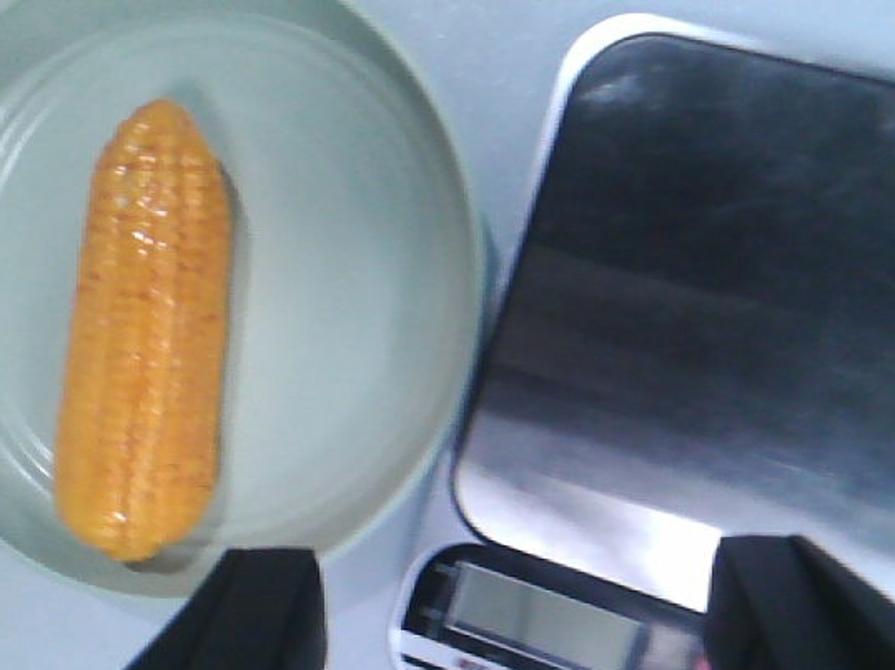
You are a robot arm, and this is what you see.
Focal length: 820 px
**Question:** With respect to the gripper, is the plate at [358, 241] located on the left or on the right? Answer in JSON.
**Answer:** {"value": "left"}

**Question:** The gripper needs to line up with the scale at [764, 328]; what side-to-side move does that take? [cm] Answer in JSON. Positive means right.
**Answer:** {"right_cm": 6.5}

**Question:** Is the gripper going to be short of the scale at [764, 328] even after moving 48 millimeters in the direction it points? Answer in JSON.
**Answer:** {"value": true}

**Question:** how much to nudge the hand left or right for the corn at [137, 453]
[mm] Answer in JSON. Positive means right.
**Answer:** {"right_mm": -107}

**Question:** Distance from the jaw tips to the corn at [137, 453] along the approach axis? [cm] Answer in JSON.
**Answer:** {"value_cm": 11.6}

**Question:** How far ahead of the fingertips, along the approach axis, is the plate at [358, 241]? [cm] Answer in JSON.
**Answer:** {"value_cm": 16.0}

